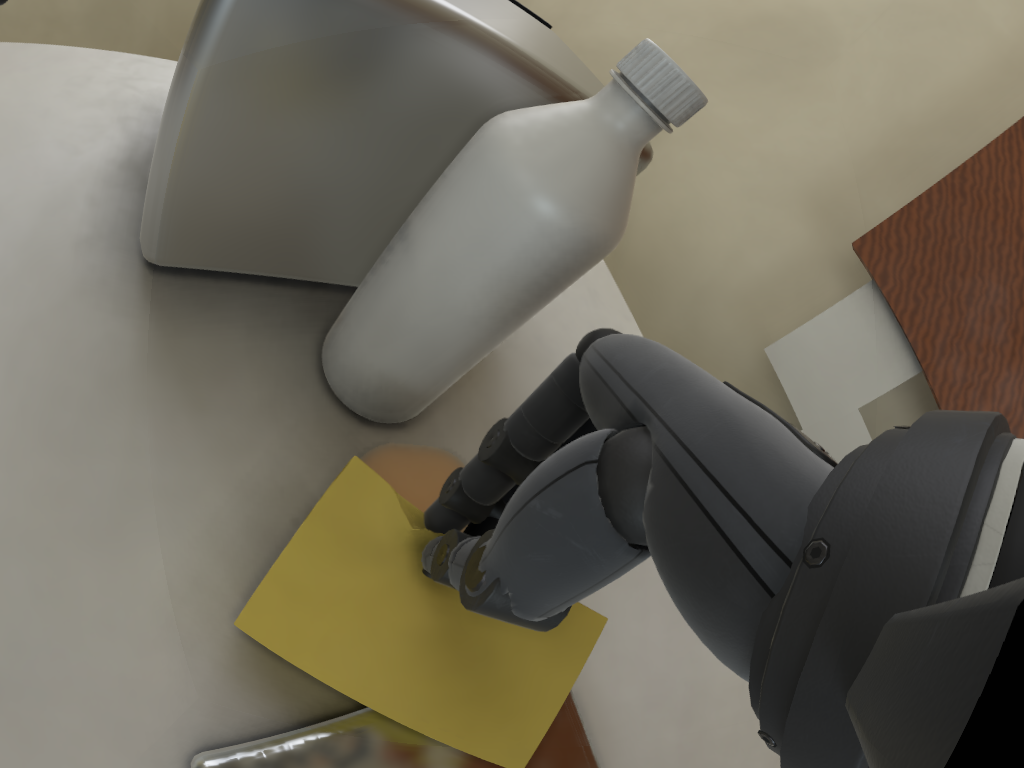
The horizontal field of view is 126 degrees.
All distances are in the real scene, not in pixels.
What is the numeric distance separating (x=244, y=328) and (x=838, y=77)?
882 mm

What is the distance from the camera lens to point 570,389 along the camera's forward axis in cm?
13.8

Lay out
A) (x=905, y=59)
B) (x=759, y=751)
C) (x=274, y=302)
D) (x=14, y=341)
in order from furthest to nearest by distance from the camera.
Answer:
(x=905, y=59) > (x=759, y=751) > (x=274, y=302) > (x=14, y=341)

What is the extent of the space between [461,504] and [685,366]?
94 millimetres

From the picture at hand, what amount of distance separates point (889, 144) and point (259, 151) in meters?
0.798

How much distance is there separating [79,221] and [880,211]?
87.1cm

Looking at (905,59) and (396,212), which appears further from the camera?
(905,59)

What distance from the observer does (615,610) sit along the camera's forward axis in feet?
0.970

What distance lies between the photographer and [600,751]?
22.4cm

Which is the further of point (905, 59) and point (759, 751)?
point (905, 59)

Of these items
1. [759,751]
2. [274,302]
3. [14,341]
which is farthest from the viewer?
[759,751]

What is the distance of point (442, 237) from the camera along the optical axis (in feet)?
0.539

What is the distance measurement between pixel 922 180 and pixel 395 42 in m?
0.737

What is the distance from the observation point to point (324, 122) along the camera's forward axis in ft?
0.533

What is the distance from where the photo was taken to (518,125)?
0.144 metres

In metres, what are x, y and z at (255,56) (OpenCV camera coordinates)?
(-0.093, -0.119, 0.121)

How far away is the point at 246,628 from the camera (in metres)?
0.129

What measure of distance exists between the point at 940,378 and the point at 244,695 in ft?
2.181

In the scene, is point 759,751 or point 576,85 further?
point 759,751

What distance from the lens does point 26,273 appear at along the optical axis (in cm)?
13.6

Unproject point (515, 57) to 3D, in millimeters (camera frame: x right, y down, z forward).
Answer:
(2, -142, 167)

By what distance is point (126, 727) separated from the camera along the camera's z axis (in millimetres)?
96

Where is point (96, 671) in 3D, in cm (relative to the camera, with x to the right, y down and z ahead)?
(-15.7, 10.9, 10.0)
